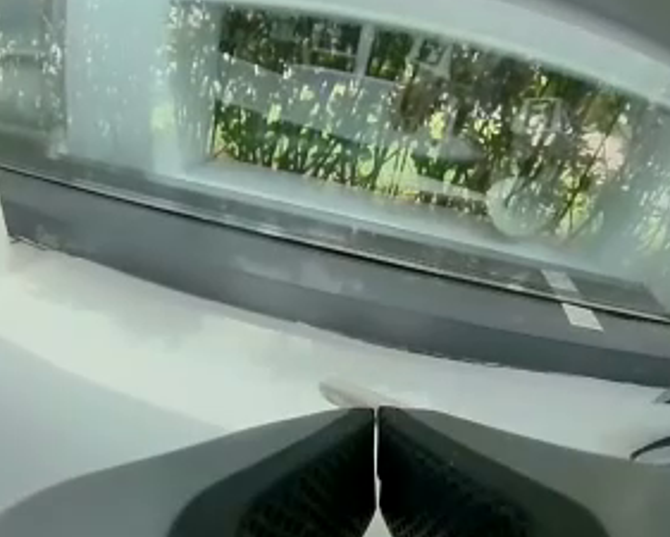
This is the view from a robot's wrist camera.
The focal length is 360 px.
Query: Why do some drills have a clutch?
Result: It lets the drive slip at a set torque, so screws aren't overtightened or stripped.
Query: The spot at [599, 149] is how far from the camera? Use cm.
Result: 40.3
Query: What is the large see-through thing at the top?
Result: A glass window
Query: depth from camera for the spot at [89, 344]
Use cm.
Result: 29.8
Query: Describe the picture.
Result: A dark two-fingered gripper points at a small pale object on a white surface, in front of a grey-framed window with green plants outside.
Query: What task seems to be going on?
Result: The gripper may be reaching for a small pale object on the white surface, though the exact task isn't clear.
